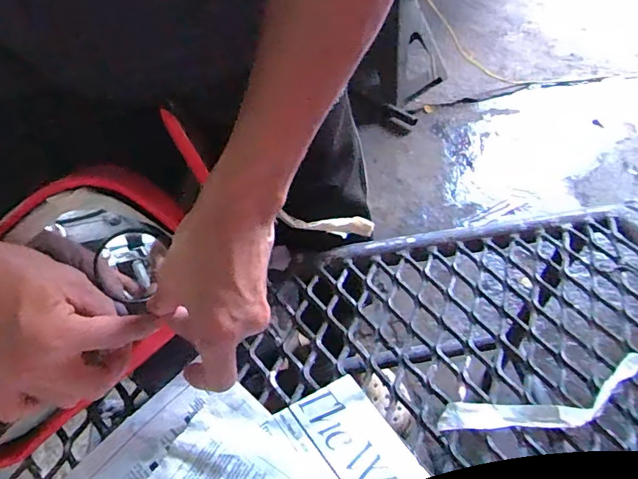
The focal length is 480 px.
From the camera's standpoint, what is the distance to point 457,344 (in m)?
0.39

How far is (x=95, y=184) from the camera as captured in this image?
32.3 cm

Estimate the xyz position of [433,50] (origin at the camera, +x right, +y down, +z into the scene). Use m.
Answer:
(0.354, -0.583, 1.473)

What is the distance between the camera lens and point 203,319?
0.28 meters

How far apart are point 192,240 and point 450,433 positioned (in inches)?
9.11

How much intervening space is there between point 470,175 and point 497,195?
0.284 feet

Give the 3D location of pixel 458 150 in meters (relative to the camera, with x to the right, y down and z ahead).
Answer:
(0.392, -0.250, 1.339)

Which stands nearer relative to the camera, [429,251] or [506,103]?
[429,251]

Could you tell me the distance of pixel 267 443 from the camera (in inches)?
13.26

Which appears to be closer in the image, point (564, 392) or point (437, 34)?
point (564, 392)

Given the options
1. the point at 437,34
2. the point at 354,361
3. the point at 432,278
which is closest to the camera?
the point at 354,361

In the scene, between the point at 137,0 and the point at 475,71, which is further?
the point at 475,71

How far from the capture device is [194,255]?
0.28 meters

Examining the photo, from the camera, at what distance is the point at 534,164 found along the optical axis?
1290 millimetres

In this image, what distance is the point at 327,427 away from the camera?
34.1cm

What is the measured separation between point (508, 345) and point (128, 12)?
14.22 inches

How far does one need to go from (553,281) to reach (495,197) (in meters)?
0.84

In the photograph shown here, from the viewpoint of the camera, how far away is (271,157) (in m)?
0.27

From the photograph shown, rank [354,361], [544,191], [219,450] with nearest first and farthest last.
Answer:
[219,450], [354,361], [544,191]

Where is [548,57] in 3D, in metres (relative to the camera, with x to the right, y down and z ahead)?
(0.799, -0.631, 1.648)

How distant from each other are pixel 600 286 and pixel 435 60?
4.082 feet

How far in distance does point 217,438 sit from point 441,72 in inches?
57.52

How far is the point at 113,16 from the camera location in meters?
0.28
